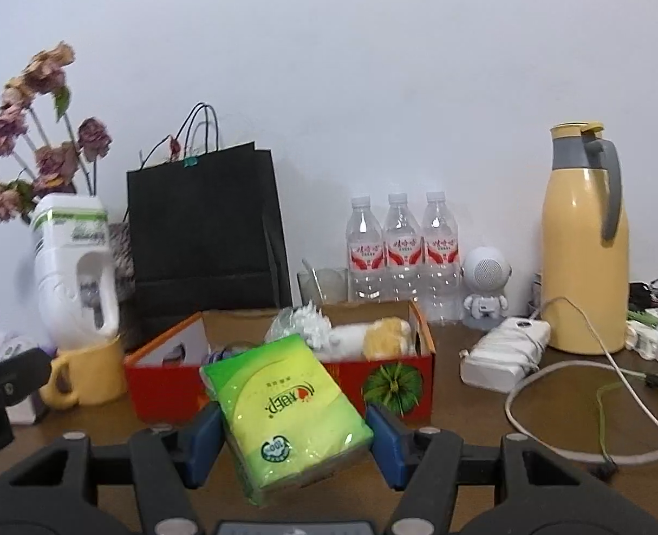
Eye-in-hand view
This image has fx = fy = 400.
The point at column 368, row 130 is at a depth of 67 cm.
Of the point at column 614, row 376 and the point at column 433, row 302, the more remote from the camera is the point at column 433, row 302.
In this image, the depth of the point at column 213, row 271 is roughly 62 cm.
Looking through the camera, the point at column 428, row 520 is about 6 cm away.
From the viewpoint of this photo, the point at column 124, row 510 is 24 cm away.
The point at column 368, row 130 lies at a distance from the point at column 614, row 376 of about 54 cm.
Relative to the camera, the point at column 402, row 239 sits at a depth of 65 cm.
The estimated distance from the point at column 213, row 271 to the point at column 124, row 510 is 43 cm.
